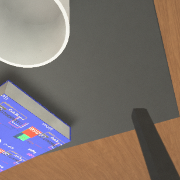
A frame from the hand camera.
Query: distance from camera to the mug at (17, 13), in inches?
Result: 9.9 in
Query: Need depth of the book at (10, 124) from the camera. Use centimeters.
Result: 35.7 cm
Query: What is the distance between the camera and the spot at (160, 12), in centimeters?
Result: 105.9 cm
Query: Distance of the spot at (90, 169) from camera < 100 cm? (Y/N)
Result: N
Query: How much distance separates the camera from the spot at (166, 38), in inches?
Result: 46.0 in
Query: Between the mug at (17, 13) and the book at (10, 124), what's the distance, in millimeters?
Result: 198 mm
